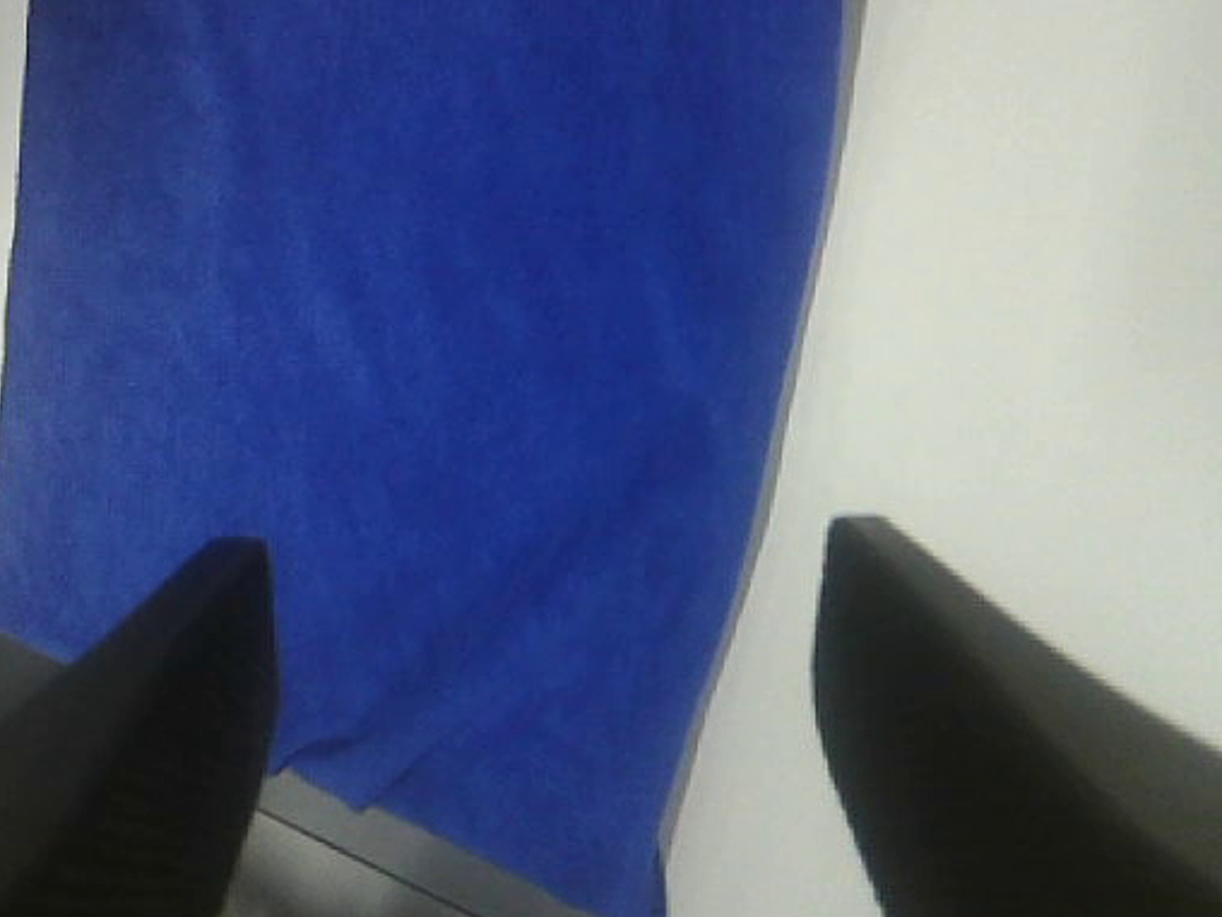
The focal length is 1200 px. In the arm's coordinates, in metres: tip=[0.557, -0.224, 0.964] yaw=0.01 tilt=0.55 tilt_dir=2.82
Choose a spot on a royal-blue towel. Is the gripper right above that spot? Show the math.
Royal-blue towel: at (429, 114)
Going straight down, the gripper lands at: (941, 282)
Offset right in the image ≈ -0.157 m
Offset up in the image ≈ 0.039 m
Image right, in the arm's axes = (cos(yaw), sin(yaw)) = (cos(0.01), sin(0.01)) = (1.000, 0.010)
Image up, in the arm's axes = (-sin(yaw), cos(yaw)) = (-0.010, 1.000)
Move = offset right × image right + offset up × image up = -0.157 × (1.000, 0.010) + 0.039 × (-0.010, 1.000) = (-0.157, 0.037) m
Target = tip + move = (0.557, -0.224) + (-0.157, 0.037) = (0.400, -0.187) m
Length of the move = √((-0.157)² + 0.037²) = 0.161 m
Lined up (within 0.02 m)? 0.161 ≥ 0.02, so no
